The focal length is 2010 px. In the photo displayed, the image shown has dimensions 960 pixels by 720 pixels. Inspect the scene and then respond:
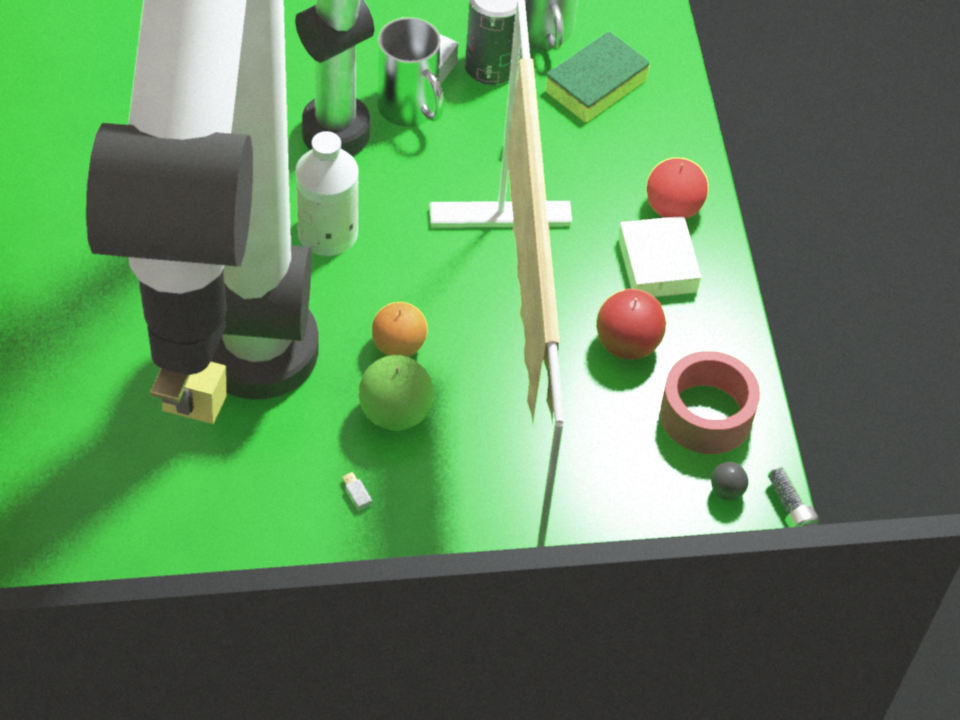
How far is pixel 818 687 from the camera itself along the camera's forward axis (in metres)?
1.86

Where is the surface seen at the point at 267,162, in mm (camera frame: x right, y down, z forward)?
(-199, -185, 1886)

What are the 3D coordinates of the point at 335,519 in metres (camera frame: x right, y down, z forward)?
(-0.148, 0.163, 2.056)

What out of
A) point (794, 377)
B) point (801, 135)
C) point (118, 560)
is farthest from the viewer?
point (801, 135)

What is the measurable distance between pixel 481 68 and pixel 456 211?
0.21m

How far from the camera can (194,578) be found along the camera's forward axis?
1.59 m

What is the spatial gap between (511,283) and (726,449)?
12.27 inches

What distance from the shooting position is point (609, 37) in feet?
7.96

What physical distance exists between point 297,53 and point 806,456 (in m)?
0.96

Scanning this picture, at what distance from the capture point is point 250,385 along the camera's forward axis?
2110 millimetres

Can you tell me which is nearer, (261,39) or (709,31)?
(261,39)

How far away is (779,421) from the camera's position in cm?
215.4

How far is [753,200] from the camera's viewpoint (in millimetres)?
3146

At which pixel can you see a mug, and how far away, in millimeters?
(550, 22), 2417 millimeters

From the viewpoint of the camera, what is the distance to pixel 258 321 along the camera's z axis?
204.6 centimetres

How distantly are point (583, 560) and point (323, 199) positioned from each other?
2.286 feet

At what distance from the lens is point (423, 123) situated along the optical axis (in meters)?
2.37

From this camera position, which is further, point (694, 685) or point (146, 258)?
point (694, 685)
